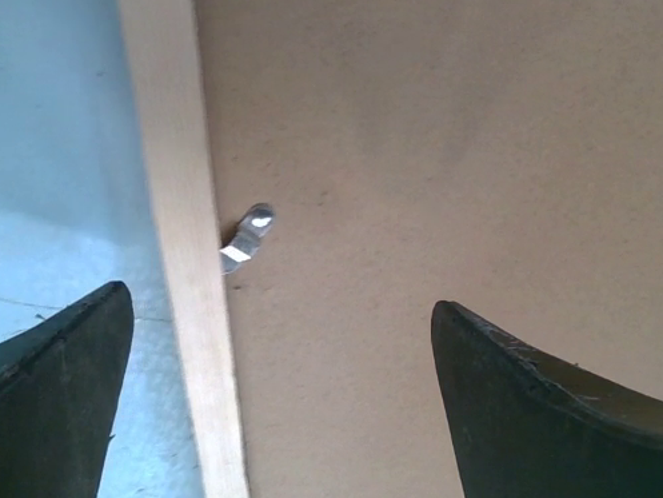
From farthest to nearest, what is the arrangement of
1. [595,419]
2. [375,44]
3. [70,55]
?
[375,44] > [70,55] > [595,419]

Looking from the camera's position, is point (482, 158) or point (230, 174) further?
point (482, 158)

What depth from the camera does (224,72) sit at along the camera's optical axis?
0.460 feet

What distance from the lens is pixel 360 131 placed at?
16.1 centimetres

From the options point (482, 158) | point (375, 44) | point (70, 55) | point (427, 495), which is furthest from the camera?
point (427, 495)

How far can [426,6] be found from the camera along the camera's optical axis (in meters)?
0.15

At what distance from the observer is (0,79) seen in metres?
0.12

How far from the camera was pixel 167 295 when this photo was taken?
0.551ft

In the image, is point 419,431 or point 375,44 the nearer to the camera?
point 375,44

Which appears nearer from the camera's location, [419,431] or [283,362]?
[283,362]

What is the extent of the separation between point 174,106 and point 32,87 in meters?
0.03

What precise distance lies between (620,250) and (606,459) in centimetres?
16.3

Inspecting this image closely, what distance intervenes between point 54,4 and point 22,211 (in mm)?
52

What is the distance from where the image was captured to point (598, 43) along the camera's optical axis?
6.73 inches

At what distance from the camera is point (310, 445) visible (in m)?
0.22

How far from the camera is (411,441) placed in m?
0.24

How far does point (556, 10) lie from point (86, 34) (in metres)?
0.12

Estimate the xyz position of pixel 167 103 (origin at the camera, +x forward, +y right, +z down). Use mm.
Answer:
(134, -39, -35)

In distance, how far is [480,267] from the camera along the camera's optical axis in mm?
201

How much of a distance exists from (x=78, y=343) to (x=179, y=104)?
61 mm

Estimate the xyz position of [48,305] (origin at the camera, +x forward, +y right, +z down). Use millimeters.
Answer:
(157, -81, 16)

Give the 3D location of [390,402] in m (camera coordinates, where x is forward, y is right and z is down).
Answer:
(0.222, 0.022, 0.059)

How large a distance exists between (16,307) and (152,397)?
0.05 metres
